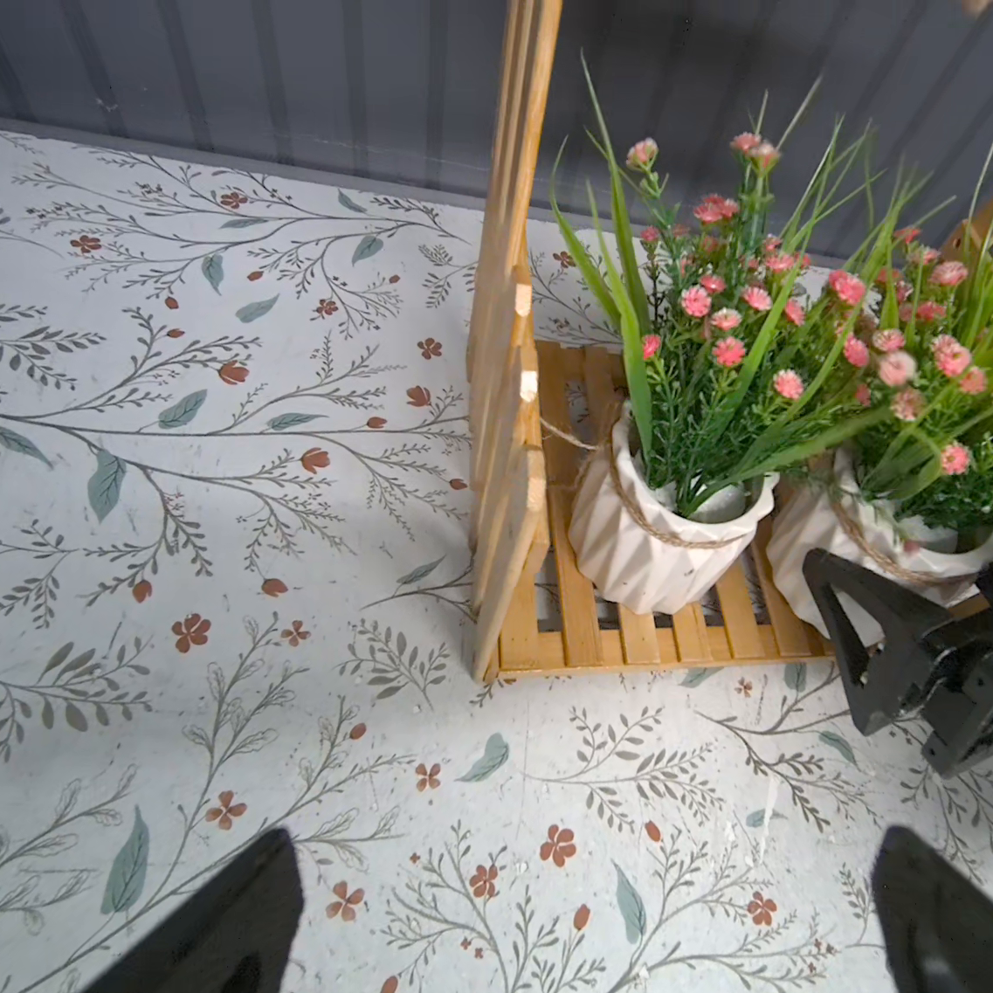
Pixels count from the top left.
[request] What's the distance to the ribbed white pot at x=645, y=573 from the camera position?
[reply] 0.289m.
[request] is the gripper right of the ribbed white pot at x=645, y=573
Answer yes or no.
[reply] No.
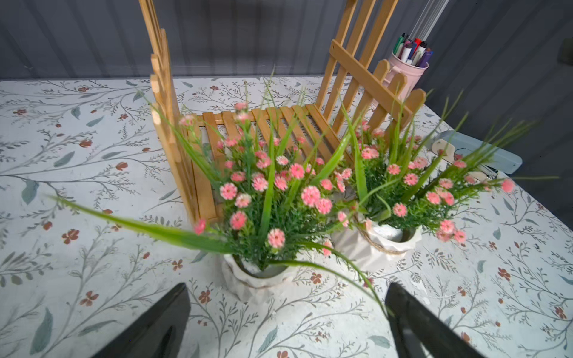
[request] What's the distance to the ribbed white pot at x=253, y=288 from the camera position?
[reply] 0.185m.
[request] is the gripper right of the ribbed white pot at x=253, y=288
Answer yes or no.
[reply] Yes.
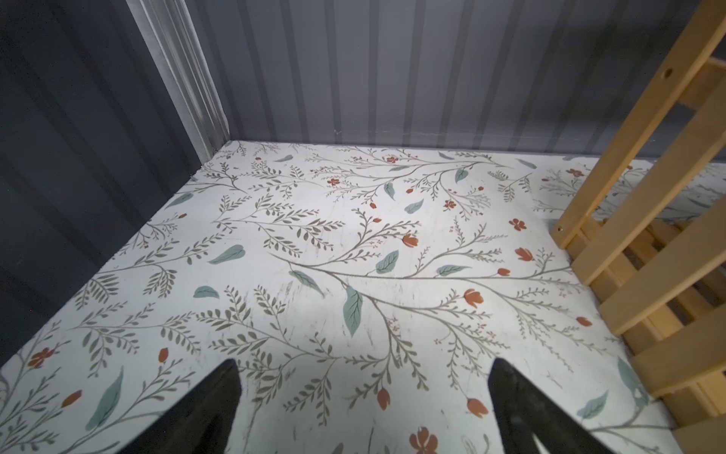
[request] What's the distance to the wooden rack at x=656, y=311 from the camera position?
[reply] 0.167m.
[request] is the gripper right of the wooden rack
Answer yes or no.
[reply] No.
